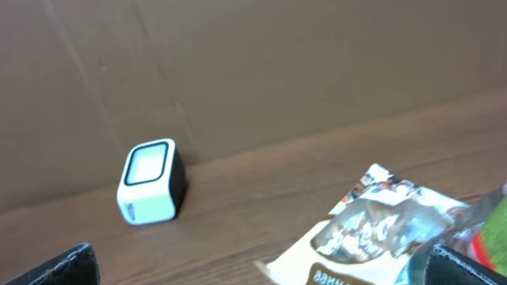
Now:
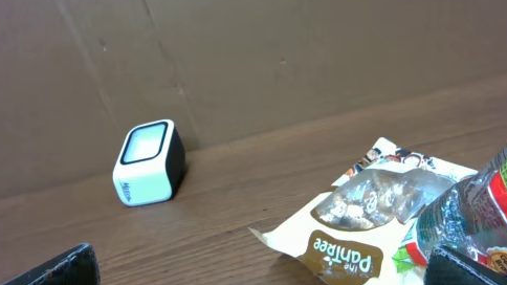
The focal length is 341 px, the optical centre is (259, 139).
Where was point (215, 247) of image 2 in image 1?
[220, 272]
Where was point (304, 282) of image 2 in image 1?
out of view
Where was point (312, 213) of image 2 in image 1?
[311, 243]
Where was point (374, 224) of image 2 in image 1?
[368, 256]
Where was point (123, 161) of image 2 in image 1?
[126, 182]
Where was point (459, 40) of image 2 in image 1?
[448, 59]
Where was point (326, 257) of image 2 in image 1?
out of view
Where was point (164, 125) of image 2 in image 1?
[165, 145]
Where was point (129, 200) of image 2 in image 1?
[133, 220]
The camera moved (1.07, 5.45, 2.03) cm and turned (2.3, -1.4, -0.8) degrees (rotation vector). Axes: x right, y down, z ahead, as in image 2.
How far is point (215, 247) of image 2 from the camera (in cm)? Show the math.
Same point in image 1: (220, 272)
Lens distortion: small
Corrected for the turn = (220, 272) rotated by (-2.3, 1.4, 0.8) degrees = (226, 287)
Parallax in y = 287 - 247 = 40 px
Pixels from centre = 287 - 139 = 148 px
Depth = (focal length * move down - pixels from centre * move ahead) / parallax = (341 * 5.45 - 148 * 2.03) / 40 = (1858.45 - 300.44) / 40 = 1558.01 / 40 = 39.0 cm
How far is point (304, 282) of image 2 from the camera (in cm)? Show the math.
Same point in image 1: out of view, so can't triangulate
Depth by eye ≈ 31.4 cm
